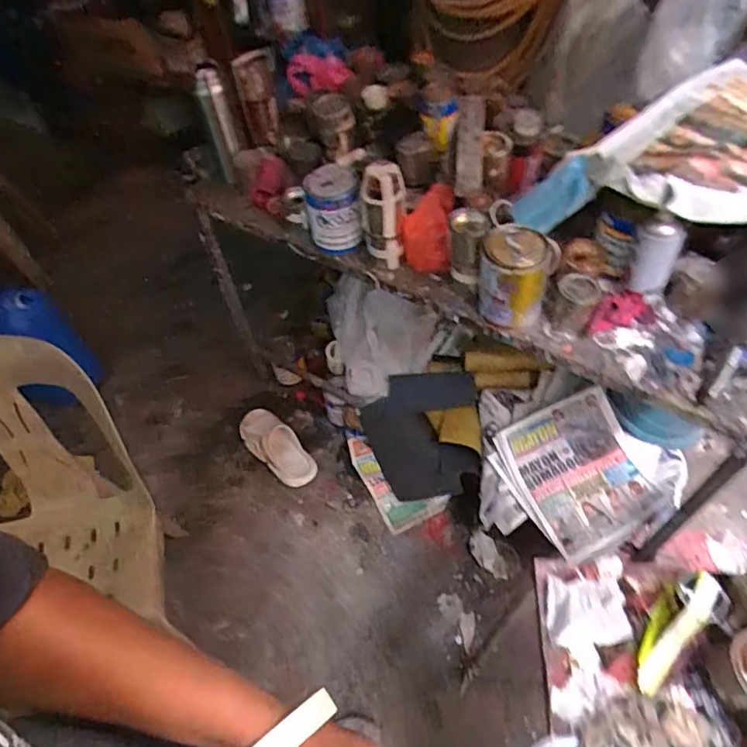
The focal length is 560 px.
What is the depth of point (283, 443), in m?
1.587
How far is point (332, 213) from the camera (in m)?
1.014
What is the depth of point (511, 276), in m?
0.859
